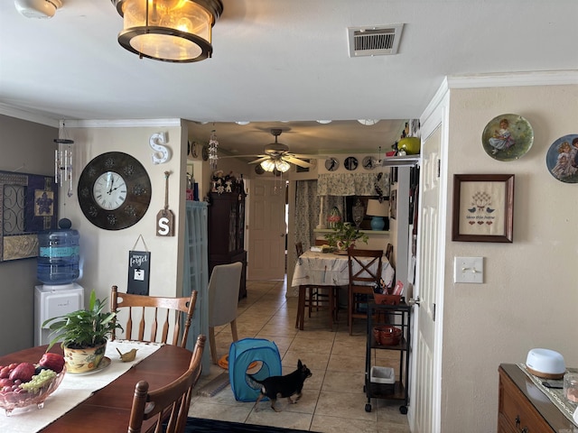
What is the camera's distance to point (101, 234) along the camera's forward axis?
3.28m

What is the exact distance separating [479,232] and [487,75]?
74cm

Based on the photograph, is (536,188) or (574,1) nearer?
(574,1)

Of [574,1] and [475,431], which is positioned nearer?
[574,1]

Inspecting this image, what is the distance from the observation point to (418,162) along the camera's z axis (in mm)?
2953

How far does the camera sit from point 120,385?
65.8 inches

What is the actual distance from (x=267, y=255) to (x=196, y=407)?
5045 mm

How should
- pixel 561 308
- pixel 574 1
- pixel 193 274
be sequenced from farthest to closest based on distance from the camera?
pixel 193 274 → pixel 561 308 → pixel 574 1

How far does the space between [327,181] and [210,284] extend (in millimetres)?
3173

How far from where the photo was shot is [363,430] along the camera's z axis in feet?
9.20

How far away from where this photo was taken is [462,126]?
199 cm

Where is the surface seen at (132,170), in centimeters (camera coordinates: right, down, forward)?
(-121, -36, 321)

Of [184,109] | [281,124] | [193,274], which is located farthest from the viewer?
[281,124]

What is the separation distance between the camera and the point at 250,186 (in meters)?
7.79

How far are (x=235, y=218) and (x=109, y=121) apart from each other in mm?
3231

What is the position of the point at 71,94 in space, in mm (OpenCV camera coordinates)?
(-1297, -731, 2479)

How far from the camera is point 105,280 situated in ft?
10.8

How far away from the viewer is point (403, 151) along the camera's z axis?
2963mm

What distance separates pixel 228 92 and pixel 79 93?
35.3 inches

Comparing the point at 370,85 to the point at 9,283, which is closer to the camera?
the point at 370,85

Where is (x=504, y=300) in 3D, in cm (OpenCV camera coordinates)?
(103, 40, 198)

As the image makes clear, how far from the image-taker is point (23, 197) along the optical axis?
304 cm

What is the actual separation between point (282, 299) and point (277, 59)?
5262 millimetres
